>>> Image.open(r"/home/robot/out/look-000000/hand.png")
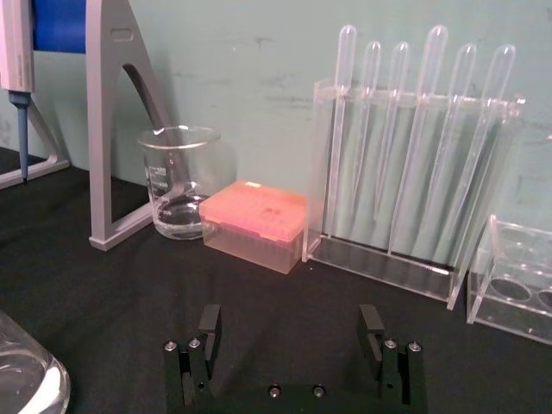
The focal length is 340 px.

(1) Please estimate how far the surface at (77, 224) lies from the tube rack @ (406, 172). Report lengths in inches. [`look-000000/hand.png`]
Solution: 15.9
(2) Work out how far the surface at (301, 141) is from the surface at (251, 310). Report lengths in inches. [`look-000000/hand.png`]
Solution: 7.7
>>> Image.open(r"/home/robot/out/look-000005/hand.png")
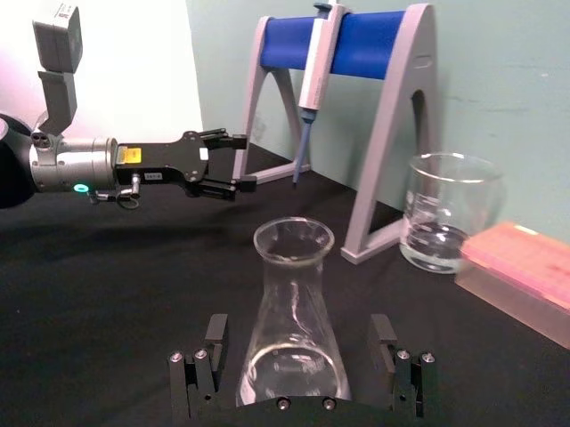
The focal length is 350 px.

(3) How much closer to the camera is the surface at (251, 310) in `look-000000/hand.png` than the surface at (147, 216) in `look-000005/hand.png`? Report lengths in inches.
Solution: 8.8
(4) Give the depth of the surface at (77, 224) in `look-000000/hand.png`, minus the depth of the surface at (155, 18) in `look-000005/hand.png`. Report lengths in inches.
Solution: -19.2
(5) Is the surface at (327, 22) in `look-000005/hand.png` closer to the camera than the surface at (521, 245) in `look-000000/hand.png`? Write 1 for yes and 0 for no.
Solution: 0
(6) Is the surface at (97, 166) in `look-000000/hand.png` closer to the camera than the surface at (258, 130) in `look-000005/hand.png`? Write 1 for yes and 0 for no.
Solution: 1
